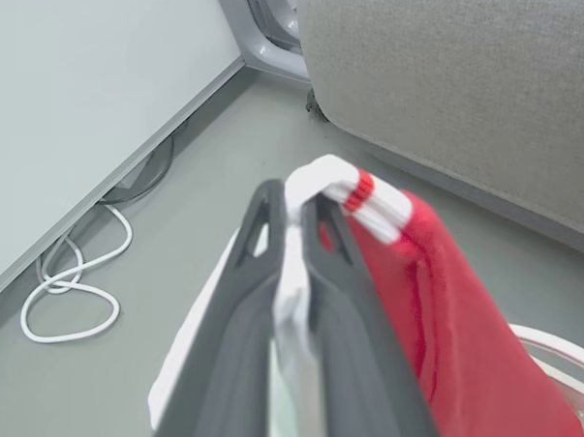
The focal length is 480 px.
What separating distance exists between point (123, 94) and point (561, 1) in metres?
0.545

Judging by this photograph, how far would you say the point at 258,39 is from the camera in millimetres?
759

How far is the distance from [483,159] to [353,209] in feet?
1.195

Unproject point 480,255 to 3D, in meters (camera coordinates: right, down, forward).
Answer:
(0.218, 0.042, 0.546)

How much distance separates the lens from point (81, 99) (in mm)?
604

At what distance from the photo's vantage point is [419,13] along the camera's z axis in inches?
13.90

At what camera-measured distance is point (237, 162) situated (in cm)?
74.8

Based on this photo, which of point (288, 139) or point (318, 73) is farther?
point (288, 139)

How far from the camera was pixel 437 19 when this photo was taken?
34.5 centimetres

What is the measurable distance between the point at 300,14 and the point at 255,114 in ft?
1.090

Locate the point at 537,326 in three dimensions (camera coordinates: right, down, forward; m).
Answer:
(0.252, 0.110, 0.493)

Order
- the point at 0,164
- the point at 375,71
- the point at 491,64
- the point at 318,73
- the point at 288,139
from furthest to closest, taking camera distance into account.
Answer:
the point at 288,139, the point at 0,164, the point at 318,73, the point at 375,71, the point at 491,64

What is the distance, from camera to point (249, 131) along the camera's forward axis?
0.778 metres

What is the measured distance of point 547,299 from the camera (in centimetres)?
50.2

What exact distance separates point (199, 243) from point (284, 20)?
1.309 feet

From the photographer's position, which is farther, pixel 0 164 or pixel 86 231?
pixel 86 231

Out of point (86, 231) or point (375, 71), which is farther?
point (86, 231)

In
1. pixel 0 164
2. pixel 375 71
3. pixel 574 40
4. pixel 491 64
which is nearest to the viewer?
pixel 574 40

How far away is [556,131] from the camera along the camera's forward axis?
33.7 centimetres

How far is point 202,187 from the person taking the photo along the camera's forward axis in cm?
74.0

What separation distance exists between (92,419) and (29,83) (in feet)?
1.309

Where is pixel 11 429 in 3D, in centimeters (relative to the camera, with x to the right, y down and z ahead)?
(-33.5, 25.2, 60.0)

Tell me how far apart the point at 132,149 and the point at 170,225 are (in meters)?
0.126
